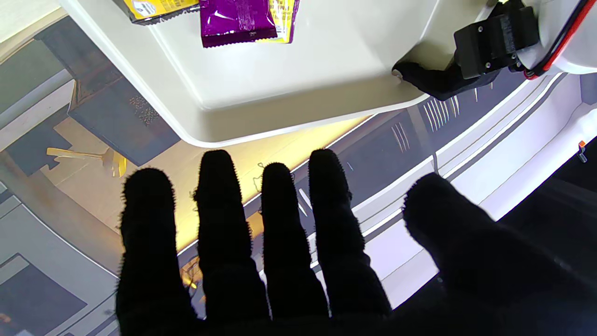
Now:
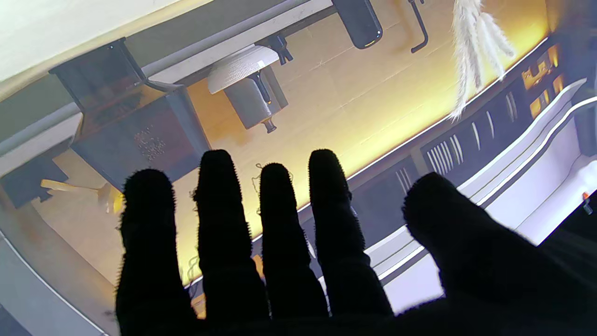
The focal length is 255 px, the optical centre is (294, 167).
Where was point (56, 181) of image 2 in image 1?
[61, 149]
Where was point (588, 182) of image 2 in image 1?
[586, 131]
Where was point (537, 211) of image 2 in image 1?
[532, 161]
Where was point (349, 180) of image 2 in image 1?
[344, 136]
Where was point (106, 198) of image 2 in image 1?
[110, 162]
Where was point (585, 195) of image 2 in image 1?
[581, 143]
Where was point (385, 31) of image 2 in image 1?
out of view
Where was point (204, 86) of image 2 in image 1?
hidden
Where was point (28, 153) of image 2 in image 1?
[29, 122]
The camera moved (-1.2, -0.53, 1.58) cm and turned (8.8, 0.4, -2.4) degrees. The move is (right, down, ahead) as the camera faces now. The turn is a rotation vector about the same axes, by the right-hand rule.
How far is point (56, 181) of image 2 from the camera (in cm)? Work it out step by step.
Same point in image 1: (61, 149)
Lens distortion: small
Corrected for the turn = (61, 149) rotated by (-8.8, -0.4, 2.4) degrees = (58, 178)
Parallax in y = 178 − 181 = -3 px, too small to triangulate
Depth ≈ 42.0 cm
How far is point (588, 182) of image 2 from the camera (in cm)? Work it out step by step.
Same point in image 1: (586, 131)
Lens distortion: too large to triangulate
Depth ≈ 98.3 cm
